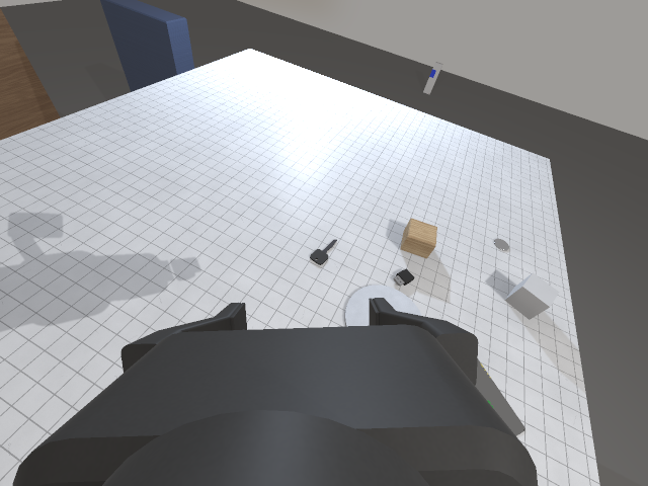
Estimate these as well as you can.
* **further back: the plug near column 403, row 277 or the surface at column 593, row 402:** the surface at column 593, row 402
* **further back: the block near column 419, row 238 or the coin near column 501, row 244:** the coin
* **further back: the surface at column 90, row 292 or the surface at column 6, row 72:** the surface at column 6, row 72
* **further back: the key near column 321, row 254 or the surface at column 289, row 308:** the key near column 321, row 254
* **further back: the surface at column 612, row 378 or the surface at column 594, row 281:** the surface at column 594, row 281
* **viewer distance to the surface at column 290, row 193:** 49.4 cm
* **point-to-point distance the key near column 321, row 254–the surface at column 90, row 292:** 28.1 cm
